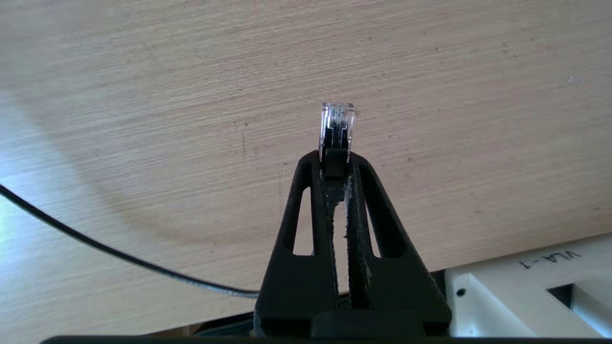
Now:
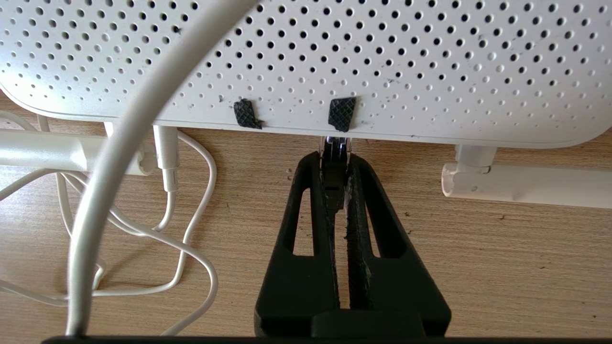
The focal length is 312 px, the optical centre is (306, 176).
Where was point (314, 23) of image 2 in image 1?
out of view
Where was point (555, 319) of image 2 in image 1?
out of view
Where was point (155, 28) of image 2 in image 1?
out of view
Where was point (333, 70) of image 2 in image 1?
out of view
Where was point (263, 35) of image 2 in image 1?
out of view
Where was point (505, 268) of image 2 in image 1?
out of view
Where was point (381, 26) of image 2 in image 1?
out of view
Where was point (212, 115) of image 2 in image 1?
out of view
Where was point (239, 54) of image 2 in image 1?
out of view
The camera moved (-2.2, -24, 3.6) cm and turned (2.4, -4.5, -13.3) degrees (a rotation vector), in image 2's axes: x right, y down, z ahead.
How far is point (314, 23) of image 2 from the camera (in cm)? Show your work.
Match in image 1: out of view, so can't triangulate
Depth ≈ 9.6 cm
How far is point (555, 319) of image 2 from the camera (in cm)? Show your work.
Match in image 1: out of view, so can't triangulate
Depth ≈ 18.2 cm
